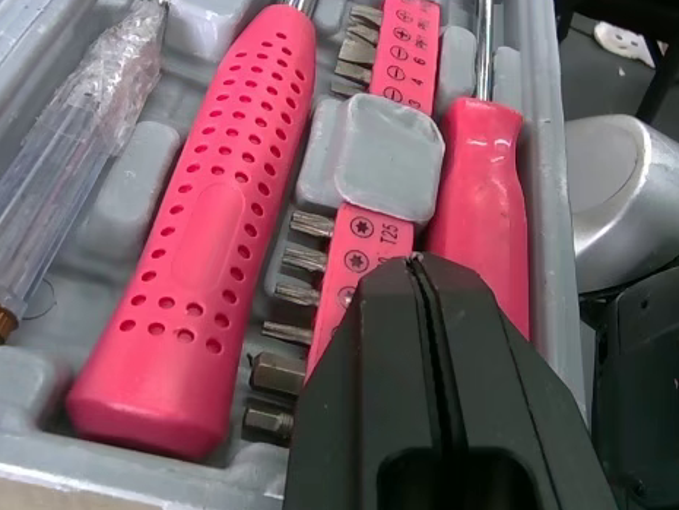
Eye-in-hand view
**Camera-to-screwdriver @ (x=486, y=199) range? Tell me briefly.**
12.4 cm from the camera.

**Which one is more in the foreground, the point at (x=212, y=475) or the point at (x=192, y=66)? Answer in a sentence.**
Pretty sure it's the point at (x=212, y=475).

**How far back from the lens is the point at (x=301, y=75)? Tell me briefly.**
Looks like 13.0 cm.

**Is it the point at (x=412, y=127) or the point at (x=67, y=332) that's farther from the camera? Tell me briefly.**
Probably the point at (x=412, y=127).

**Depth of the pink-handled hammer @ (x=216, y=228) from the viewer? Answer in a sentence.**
That's 10.3 cm.

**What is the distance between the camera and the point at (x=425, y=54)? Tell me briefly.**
Depth: 14.7 cm.

